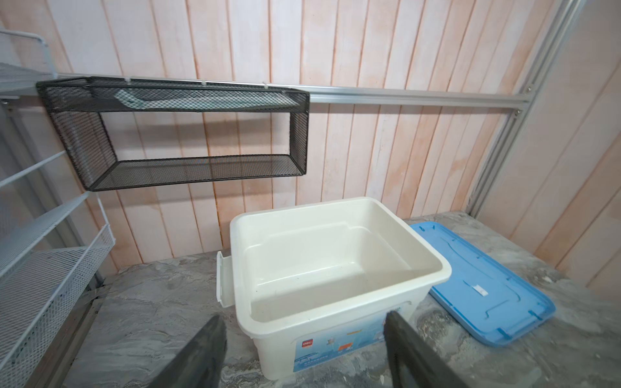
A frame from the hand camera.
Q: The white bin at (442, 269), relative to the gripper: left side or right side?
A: Right.
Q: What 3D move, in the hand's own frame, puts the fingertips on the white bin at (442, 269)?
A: 0.216 m right, 0.150 m down and 0.189 m forward.
